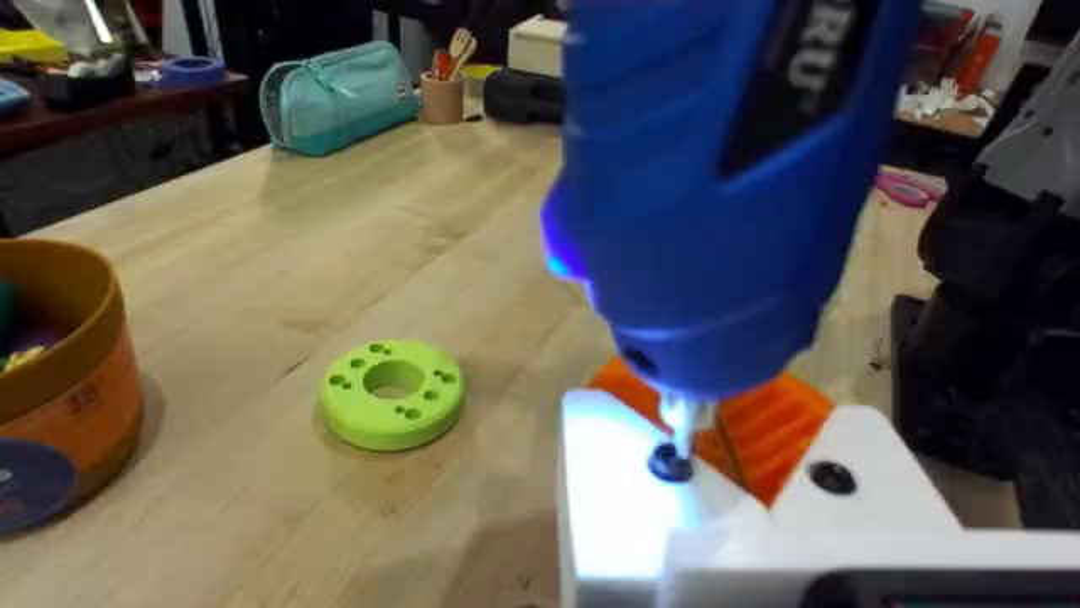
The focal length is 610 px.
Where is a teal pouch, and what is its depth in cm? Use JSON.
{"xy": [338, 93], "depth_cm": 72.5}
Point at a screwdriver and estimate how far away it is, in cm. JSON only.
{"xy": [726, 188], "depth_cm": 9.5}
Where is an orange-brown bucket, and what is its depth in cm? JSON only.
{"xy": [61, 380], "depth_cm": 28.0}
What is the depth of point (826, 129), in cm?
9.1
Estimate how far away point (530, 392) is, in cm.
41.5
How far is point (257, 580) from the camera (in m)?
0.292
